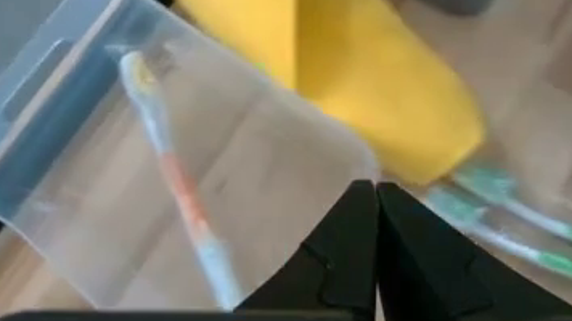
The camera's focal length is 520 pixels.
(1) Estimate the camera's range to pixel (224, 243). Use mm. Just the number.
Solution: 306
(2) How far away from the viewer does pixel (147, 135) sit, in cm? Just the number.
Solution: 33.7
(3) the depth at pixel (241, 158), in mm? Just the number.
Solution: 319
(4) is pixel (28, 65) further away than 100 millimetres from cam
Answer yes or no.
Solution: yes
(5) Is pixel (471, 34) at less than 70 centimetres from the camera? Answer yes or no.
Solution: yes
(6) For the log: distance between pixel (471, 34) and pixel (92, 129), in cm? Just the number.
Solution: 25.1
